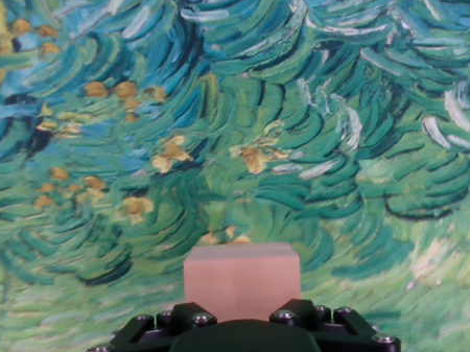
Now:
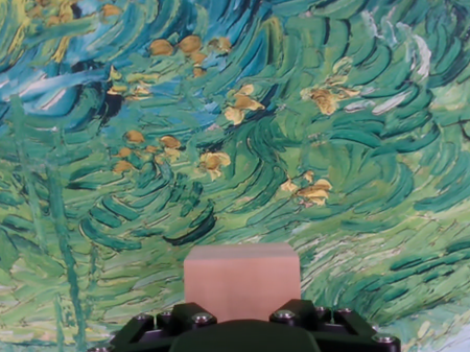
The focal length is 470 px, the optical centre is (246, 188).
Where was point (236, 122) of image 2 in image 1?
[163, 171]
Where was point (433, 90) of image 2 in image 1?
[361, 162]
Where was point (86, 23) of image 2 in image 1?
[24, 58]
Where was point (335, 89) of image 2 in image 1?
[265, 150]
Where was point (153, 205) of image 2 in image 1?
[69, 243]
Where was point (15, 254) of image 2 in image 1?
out of view
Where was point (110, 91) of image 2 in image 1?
[39, 126]
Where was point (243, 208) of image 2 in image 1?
[162, 255]
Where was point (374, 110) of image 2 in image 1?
[301, 174]
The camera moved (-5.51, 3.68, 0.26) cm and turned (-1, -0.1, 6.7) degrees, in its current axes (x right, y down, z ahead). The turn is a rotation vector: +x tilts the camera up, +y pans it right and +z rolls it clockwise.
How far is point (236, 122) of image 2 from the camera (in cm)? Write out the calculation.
Match in image 1: (163, 171)
Lens distortion: small
With the camera's turn undone = (163, 171) rotated by (1, 0.1, -6.7) degrees = (162, 173)
Disparity in x = 162 − 236 = -74 px
Pixels from centre = 162 − 246 = -84 px
Depth = (focal length × move right − pixels from centre × move ahead) ÷ disparity = (470 × (-5.51) − (-84) × 0.26) ÷ (-74) = (-2589.7 − (-21.84)) ÷ (-74) = -2567.86 ÷ (-74) = 34.7 cm
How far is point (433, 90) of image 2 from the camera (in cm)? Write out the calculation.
Match in image 1: (361, 162)
Lens distortion: small
With the camera's turn undone = (361, 162) rotated by (1, 0.1, -6.7) degrees = (358, 140)
Disparity in x = 358 − 433 = -75 px
Pixels from centre = 358 − 246 = 112 px
Depth = (focal length × move right − pixels from centre × move ahead) ÷ disparity = (470 × (-5.51) − 112 × 0.26) ÷ (-75) = (-2589.7 − 29.12) ÷ (-75) = -2618.82 ÷ (-75) = 34.9 cm
